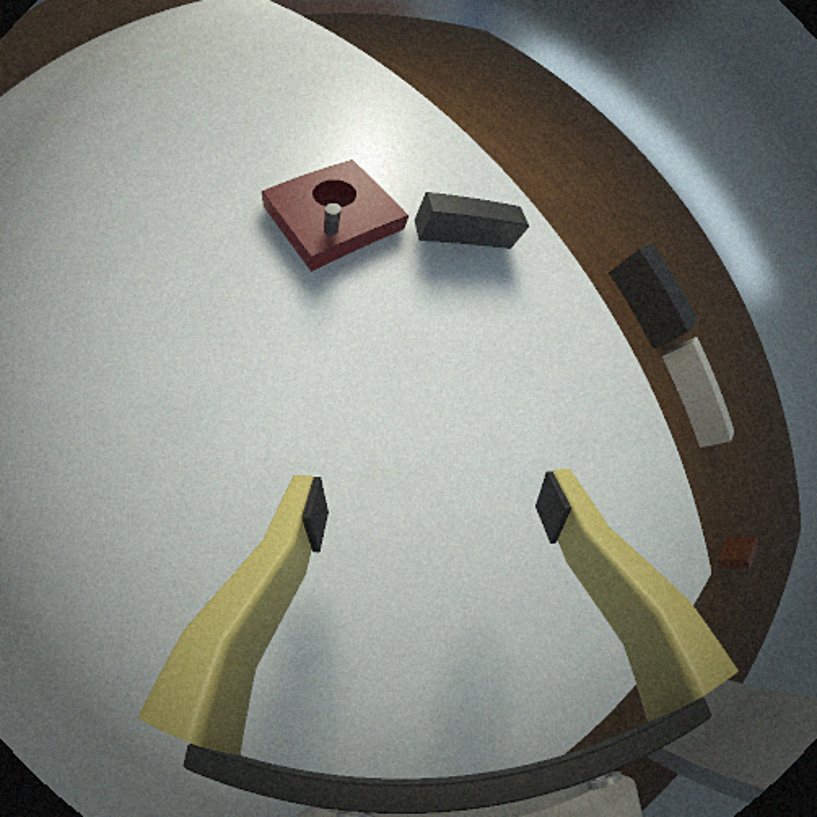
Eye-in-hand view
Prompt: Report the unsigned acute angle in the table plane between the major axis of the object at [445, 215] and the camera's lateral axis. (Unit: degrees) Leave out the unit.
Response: 9

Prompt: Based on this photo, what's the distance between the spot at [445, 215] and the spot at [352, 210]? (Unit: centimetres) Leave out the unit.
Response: 5.3

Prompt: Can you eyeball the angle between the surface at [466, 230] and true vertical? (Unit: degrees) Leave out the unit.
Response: 0

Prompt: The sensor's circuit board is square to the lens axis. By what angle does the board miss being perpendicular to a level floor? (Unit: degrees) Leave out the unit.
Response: 71

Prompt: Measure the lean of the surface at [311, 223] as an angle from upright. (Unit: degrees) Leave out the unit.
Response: 90

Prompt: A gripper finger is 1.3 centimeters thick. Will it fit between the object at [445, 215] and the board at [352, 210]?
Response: No.

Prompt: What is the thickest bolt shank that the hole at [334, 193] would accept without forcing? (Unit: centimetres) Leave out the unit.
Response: 2.7

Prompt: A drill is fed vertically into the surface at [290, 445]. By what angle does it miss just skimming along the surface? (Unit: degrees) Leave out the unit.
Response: 90

